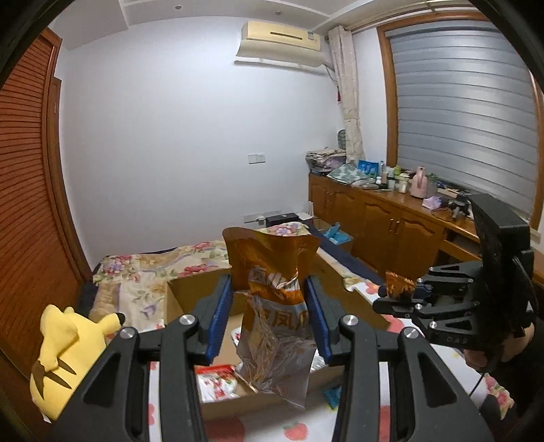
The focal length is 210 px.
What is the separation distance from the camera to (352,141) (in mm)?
1800

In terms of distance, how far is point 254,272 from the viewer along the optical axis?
10.3cm

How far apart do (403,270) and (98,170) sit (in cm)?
265.9

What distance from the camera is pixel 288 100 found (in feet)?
6.036

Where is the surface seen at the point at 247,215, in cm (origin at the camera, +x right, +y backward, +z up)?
(-23.4, -215.0, 10.6)

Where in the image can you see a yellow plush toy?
(65, 347)

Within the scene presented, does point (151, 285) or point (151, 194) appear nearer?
point (151, 285)

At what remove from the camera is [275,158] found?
80.14 inches

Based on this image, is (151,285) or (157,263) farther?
(157,263)

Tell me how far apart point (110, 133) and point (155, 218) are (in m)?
0.932

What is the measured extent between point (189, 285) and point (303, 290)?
0.308 metres

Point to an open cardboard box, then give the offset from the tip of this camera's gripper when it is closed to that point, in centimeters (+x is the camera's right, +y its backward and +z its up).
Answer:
[190,289], offset (-14.9, -22.9, -8.5)

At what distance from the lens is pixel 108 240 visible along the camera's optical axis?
160.7 cm

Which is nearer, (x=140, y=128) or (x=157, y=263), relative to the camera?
(x=157, y=263)

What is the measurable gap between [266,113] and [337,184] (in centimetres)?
96.1

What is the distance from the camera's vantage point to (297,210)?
2371mm

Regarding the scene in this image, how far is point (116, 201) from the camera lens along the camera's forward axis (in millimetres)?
1535

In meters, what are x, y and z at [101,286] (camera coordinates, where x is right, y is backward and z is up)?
(-0.874, -0.783, -0.315)

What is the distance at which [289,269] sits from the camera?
0.102m

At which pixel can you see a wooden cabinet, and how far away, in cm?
[384,218], 138.9 cm
